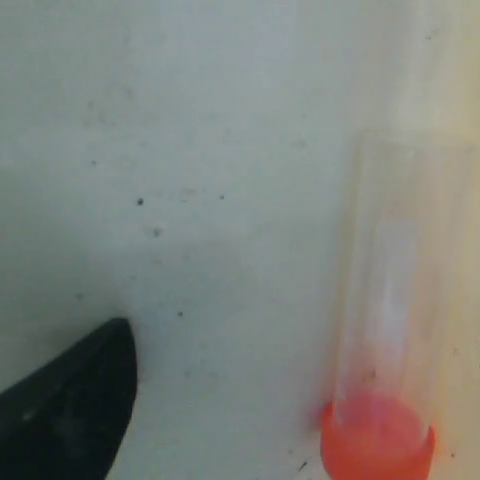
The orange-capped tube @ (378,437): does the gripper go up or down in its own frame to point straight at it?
It's down.
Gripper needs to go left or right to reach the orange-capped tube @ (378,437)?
Should be right.
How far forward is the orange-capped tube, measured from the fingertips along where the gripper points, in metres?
Estimated 0.016 m.
